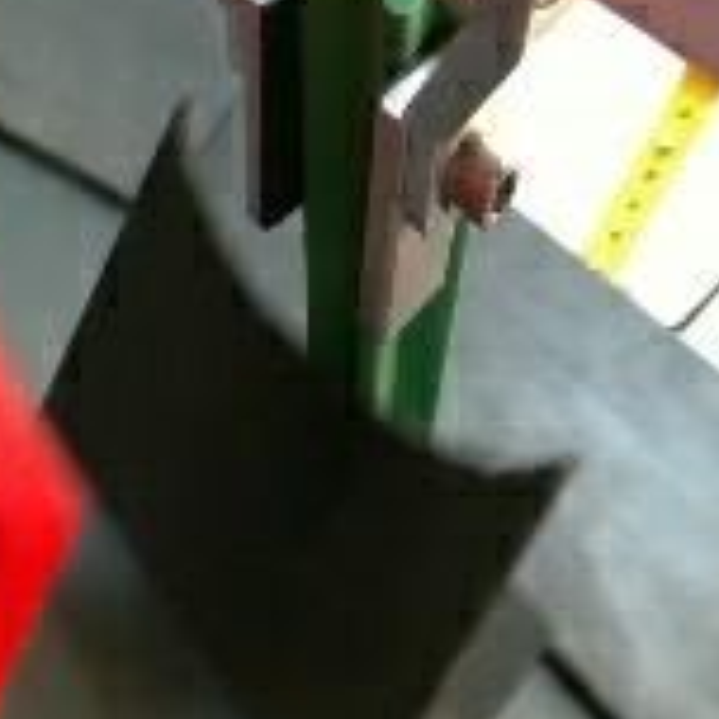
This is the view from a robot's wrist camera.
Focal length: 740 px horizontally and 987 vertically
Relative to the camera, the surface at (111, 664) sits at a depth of 14.0 centimetres.
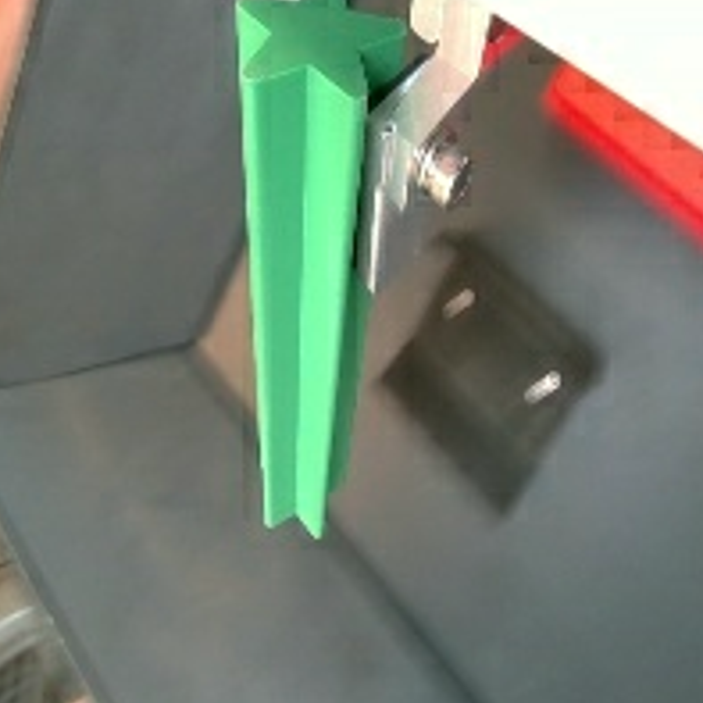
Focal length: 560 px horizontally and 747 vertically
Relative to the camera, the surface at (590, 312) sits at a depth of 39.7 centimetres.
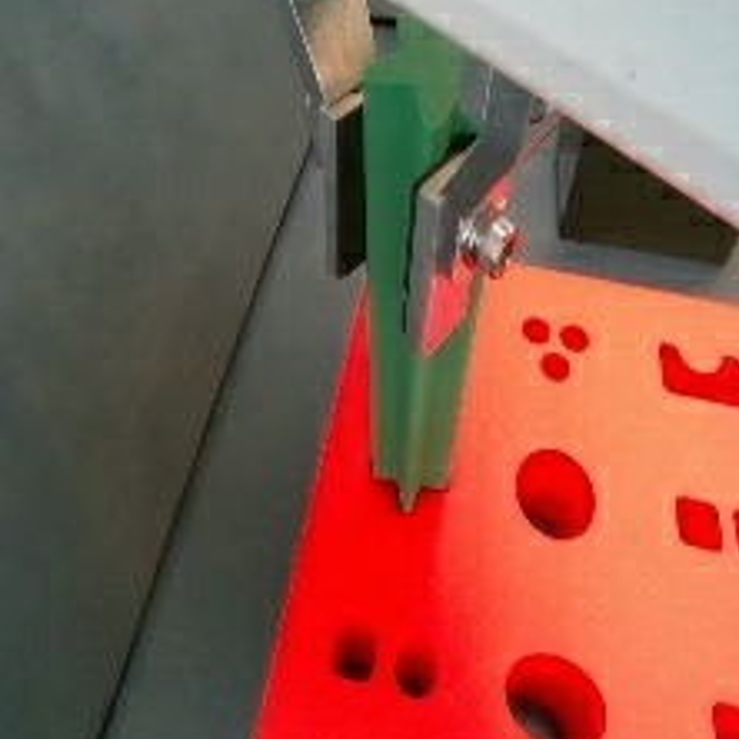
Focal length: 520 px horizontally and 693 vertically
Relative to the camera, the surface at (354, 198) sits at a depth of 13.5 centimetres.
